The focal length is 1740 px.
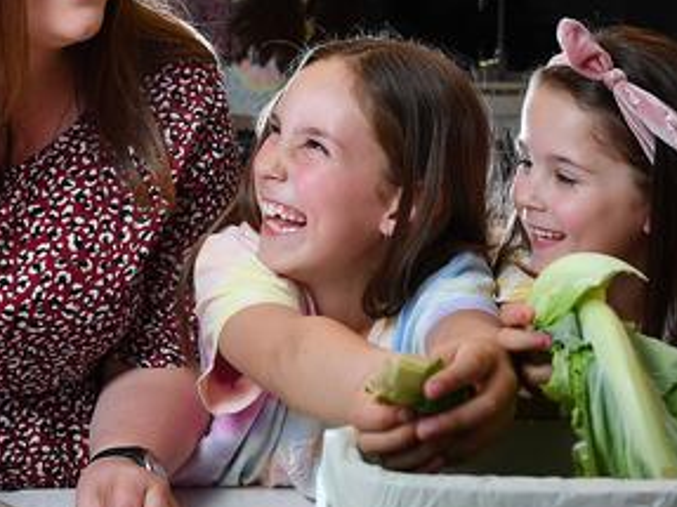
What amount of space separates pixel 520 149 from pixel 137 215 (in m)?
0.33

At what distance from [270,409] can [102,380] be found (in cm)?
19

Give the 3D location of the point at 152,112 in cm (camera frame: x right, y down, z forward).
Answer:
(-17, -13, 154)

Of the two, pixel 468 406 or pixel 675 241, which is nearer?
pixel 468 406

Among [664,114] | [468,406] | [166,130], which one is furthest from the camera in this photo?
[166,130]

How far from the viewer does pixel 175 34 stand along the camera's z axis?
1613 mm

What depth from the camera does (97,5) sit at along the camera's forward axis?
4.69 feet

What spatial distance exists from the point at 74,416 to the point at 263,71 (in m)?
1.83

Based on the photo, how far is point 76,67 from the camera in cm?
155

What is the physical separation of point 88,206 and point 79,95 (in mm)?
112

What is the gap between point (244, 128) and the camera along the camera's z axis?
10.7ft

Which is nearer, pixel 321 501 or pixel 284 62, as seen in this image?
pixel 321 501

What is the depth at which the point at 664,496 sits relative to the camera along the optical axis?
78 centimetres

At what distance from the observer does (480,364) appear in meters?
0.87

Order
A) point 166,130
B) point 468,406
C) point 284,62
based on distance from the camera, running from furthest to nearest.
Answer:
point 284,62 → point 166,130 → point 468,406

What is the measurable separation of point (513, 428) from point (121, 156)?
64 cm

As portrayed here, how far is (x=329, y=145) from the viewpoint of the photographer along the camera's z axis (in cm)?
138

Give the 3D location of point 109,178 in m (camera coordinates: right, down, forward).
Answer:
(-0.20, -0.07, 1.51)

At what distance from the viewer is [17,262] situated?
4.83 ft

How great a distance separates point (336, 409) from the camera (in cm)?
127

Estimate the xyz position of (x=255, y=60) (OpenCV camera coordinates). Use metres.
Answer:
(-0.16, -0.37, 3.35)

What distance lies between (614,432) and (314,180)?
1.84 ft

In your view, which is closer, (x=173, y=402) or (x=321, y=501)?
(x=321, y=501)
